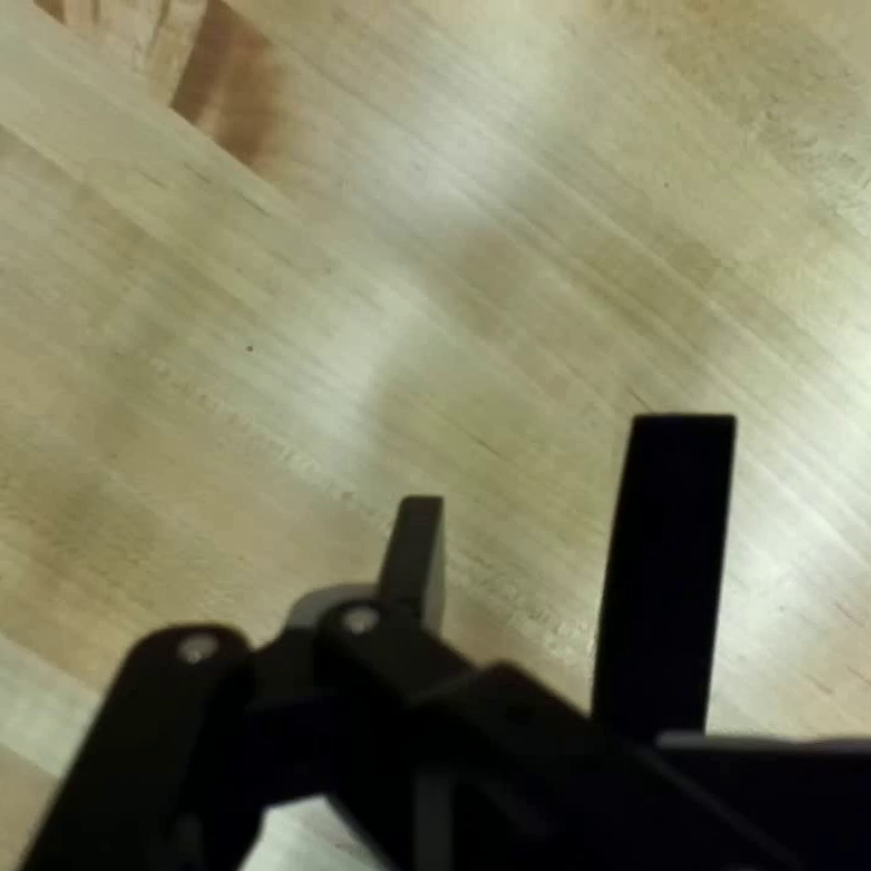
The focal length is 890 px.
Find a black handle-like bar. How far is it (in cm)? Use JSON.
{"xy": [664, 569], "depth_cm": 14.6}
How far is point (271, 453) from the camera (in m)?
0.22
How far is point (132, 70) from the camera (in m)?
0.20
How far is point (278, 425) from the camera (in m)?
0.22
